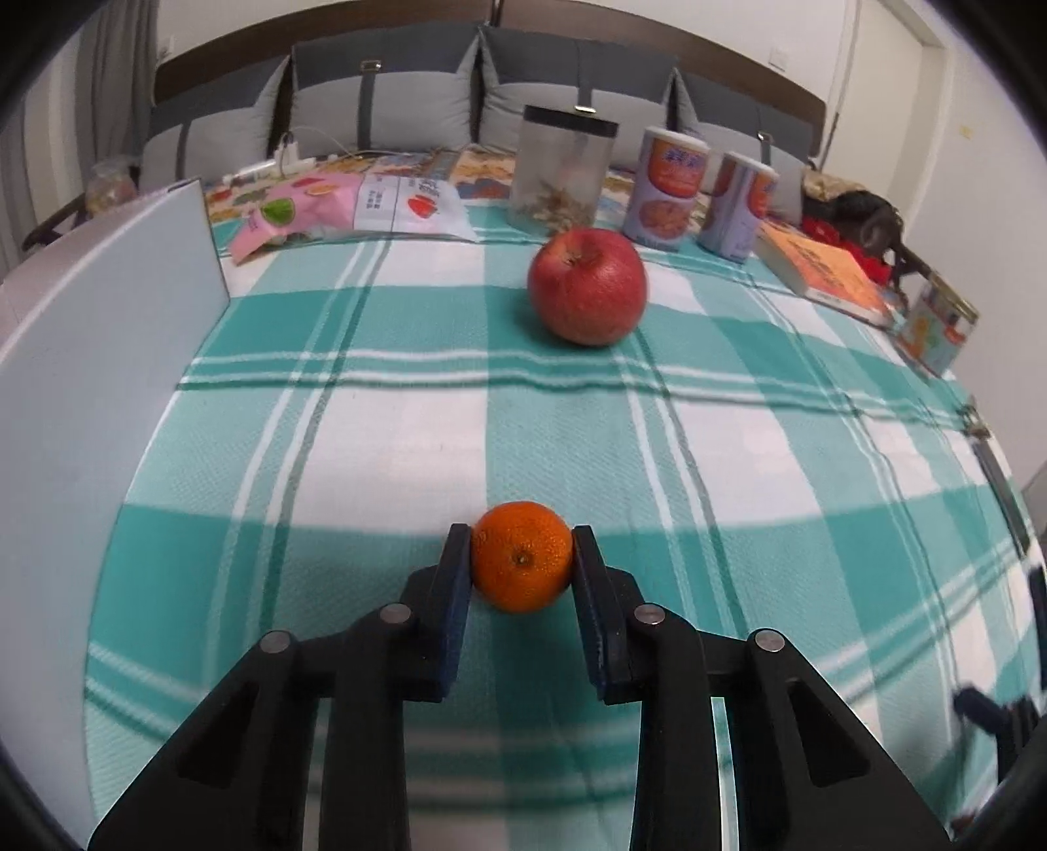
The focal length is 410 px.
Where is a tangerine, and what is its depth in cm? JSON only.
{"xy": [521, 542], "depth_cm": 10.3}
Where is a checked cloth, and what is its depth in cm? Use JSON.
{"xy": [754, 456], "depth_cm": 18.4}
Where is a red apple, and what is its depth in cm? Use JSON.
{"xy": [587, 279], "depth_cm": 18.5}
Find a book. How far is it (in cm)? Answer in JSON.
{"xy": [823, 273], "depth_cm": 36.1}
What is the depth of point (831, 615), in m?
0.127
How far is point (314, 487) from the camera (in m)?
0.147
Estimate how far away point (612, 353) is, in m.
0.222
